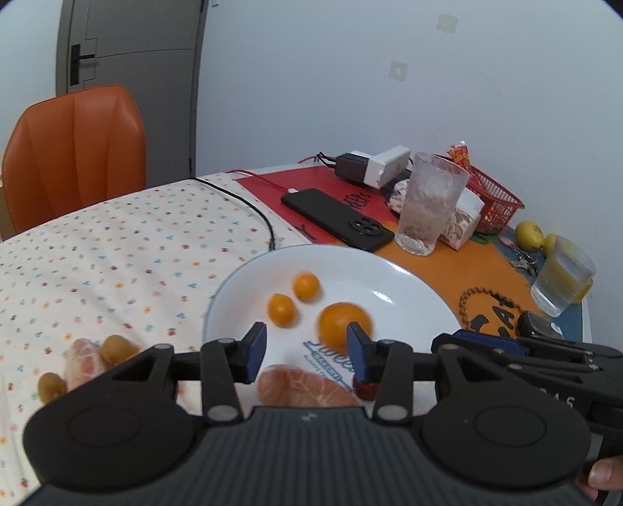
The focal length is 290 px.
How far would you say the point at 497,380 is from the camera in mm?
69

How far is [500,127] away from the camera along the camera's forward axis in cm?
50.6

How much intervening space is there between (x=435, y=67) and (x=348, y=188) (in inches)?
16.97

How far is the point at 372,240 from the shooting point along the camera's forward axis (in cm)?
37.1

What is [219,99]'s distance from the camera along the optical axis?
1.333 meters

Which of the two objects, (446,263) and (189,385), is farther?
(446,263)

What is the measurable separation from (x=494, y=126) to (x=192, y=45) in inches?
65.90

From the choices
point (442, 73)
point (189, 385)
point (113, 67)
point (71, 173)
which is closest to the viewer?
point (189, 385)

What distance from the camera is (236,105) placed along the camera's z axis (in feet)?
4.057

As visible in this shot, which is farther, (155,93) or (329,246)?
(155,93)

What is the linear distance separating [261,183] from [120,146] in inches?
20.05

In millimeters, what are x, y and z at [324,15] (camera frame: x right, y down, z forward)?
(53, -817, 712)

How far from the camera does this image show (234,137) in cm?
133.2

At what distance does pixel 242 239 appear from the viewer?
13.32 inches

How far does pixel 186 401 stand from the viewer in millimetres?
173

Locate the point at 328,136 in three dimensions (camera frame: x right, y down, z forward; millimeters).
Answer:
(67, -412, 905)

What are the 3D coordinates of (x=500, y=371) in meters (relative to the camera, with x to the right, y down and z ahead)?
(0.060, 0.035, 0.071)

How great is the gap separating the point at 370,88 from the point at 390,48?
0.141 meters

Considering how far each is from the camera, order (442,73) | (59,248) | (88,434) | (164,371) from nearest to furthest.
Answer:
(88,434) → (164,371) → (59,248) → (442,73)

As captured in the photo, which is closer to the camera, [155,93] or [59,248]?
[59,248]

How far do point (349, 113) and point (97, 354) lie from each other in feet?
2.885

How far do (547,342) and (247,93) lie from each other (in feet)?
4.495

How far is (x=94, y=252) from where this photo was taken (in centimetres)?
27.3
